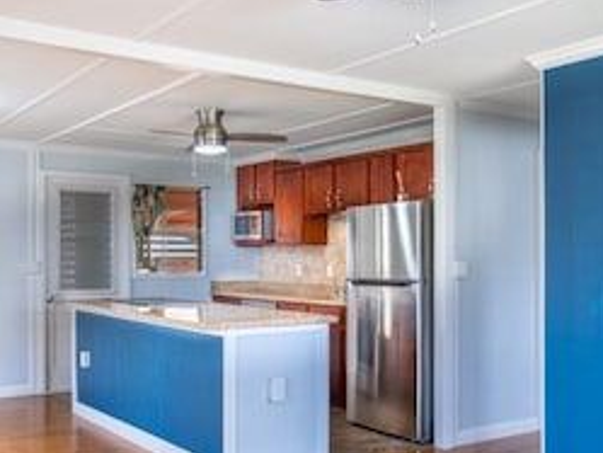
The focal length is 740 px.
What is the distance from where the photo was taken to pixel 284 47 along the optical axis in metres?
3.82

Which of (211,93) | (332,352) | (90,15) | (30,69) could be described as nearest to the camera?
(90,15)

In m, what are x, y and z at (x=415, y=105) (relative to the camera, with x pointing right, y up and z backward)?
(0.75, 0.82, -5.16)

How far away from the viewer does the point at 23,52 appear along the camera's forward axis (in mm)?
3751

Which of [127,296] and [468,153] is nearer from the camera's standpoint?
[468,153]

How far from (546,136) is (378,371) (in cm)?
216

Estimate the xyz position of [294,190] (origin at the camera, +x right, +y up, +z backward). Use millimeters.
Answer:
(-98, 341, -7058)

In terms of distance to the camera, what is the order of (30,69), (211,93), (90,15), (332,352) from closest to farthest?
1. (90,15)
2. (30,69)
3. (211,93)
4. (332,352)

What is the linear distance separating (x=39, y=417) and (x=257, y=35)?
3.67 meters

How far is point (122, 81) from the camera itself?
441 centimetres

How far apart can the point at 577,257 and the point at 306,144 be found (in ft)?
11.2

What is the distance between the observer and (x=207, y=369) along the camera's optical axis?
13.7 feet

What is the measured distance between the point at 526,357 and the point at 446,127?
5.98 feet

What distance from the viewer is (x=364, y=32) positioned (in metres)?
3.61

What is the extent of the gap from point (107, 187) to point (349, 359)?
3.00 meters

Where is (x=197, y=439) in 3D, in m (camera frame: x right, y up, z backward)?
(-0.62, -1.25, -4.31)

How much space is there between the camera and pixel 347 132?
6.50 m

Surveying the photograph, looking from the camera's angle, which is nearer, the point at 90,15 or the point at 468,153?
the point at 90,15

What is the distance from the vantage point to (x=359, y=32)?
11.8ft

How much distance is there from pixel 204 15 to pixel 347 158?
129 inches

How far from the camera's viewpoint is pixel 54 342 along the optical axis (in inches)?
265

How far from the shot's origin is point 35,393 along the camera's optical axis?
6.60 meters
